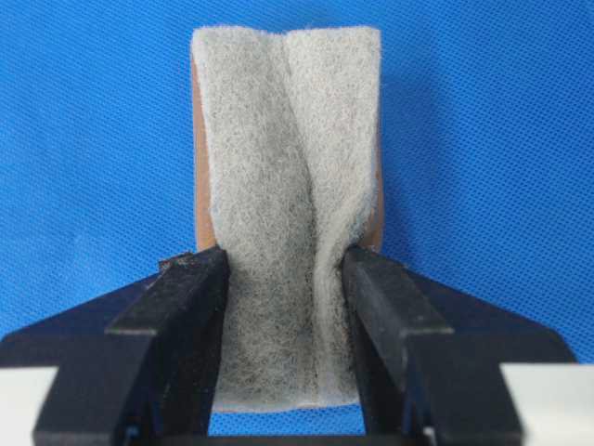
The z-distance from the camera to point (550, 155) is 18.6 cm.
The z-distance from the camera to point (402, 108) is 19.0 cm.
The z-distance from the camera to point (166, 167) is 18.9 cm.
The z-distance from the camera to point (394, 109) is 19.0 cm.
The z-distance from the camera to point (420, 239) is 18.4 cm.
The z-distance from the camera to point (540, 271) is 18.1 cm.
